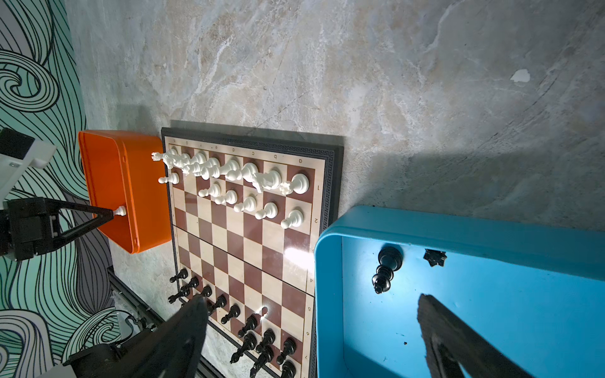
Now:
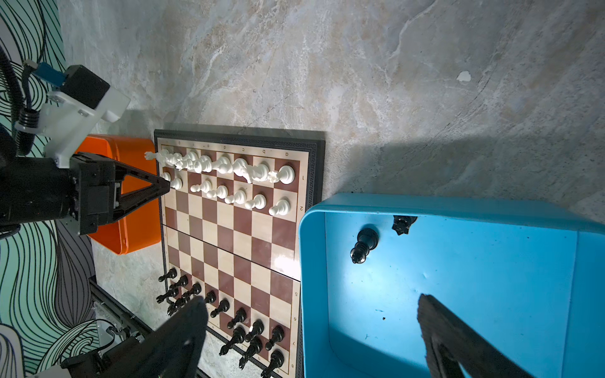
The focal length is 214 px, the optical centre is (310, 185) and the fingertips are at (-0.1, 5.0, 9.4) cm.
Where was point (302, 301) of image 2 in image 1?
[315, 317]
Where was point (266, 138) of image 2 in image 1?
[278, 141]
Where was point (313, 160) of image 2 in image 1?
[330, 169]
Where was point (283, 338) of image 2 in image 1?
[295, 351]
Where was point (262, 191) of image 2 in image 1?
[274, 199]
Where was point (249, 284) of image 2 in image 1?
[260, 293]
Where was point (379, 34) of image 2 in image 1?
[413, 22]
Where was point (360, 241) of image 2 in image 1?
[382, 264]
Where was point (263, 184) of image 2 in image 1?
[275, 192]
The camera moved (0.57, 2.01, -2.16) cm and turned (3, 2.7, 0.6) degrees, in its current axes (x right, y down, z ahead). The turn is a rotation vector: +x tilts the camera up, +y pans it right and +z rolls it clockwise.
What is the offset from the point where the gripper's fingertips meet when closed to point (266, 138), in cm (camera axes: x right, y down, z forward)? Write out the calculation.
In image 1: (278, 141)
Lens distortion: small
With the camera's turn undone = (278, 141) rotated by (-3, -2.7, -0.6) degrees = (268, 153)
Parallax in y = 153 - 138 = 15 px
Pixels from centre = 153 - 185 = -32 px
Depth = (focal length · move down - pixels from centre · move ahead) / parallax = (214 · 2.01 - (-32) · (-2.16)) / 15 = (430.14 - 69.12) / 15 = 361.02 / 15 = 24.1 cm
Right of the camera ≈ -5.0 cm
Down from the camera ≈ -5.1 cm
From the fingertips = (right, down, depth) - fingertips = (-5.0, -5.1, 24.1) - (-0.1, 5.0, 9.4) = (-4.9, -10.1, 14.7) cm
Would closing now pinch that exact spot? no
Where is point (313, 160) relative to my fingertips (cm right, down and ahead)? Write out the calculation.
In image 1: (330, 169)
Lens distortion: small
With the camera's turn undone = (330, 169) rotated by (-3, -2.7, -0.6) degrees = (320, 180)
Parallax in y = 180 - 160 = 20 px
Pixels from centre = 180 - 185 = -5 px
Depth = (focal length · move down - pixels from centre · move ahead) / parallax = (214 · 2.01 - (-5) · (-2.16)) / 20 = (430.14 - 10.8) / 20 = 419.34 / 20 = 21.0 cm
Right of the camera = (x - centre x) · depth / focal length = (313 - 310) · 21.0 / 214 = 0.3 cm
Down from the camera = (y - centre y) · depth / focal length = (160 - 185) · 21.0 / 214 = -2.5 cm
From the fingertips = (right, down, depth) - fingertips = (0.3, -2.5, 21.0) - (-0.1, 5.0, 9.4) = (0.4, -7.5, 11.6) cm
Would closing now pinch that exact spot? no
